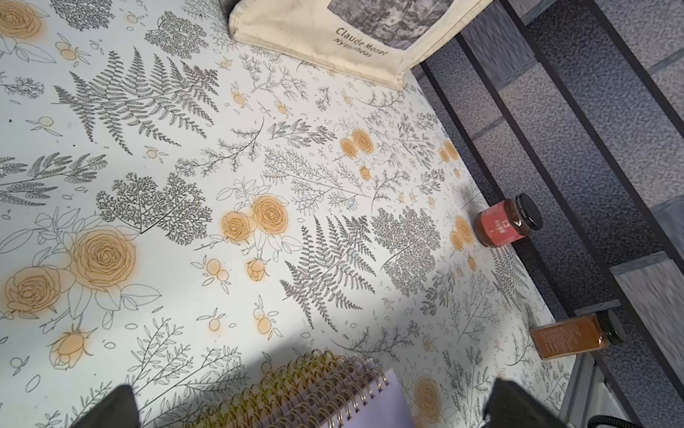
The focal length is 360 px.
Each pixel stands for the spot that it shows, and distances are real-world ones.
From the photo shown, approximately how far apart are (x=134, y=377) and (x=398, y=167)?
0.424 metres

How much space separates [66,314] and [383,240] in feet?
1.078

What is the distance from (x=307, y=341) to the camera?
1.050 ft

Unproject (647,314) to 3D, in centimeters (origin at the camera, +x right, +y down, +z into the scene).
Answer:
(50.3, 15.4, 65.9)

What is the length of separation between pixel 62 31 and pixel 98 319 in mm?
228

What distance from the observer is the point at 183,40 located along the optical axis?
36.3 cm

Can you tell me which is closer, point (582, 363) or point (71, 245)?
point (71, 245)

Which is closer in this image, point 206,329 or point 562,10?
point 206,329

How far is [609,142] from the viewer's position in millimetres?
635

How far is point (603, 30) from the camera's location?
60.7 centimetres

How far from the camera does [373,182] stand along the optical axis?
1.610 feet

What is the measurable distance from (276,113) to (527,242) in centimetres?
56.1

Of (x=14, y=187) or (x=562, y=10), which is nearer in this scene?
(x=14, y=187)

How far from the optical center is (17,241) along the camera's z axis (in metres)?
0.206

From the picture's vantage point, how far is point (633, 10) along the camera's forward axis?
1.902ft

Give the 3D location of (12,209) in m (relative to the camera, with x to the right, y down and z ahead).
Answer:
(-0.207, -0.003, 0.210)

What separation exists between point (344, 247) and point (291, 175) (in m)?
0.094

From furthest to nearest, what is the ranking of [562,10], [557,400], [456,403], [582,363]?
[582,363] → [562,10] → [557,400] → [456,403]

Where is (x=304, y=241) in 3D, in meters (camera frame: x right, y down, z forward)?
(-0.039, 0.026, 0.366)

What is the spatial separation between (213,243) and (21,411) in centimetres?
14.9

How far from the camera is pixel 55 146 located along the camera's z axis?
23.9 cm

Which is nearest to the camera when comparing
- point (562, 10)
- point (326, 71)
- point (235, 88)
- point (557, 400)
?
point (235, 88)

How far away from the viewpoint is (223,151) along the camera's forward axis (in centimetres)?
34.0
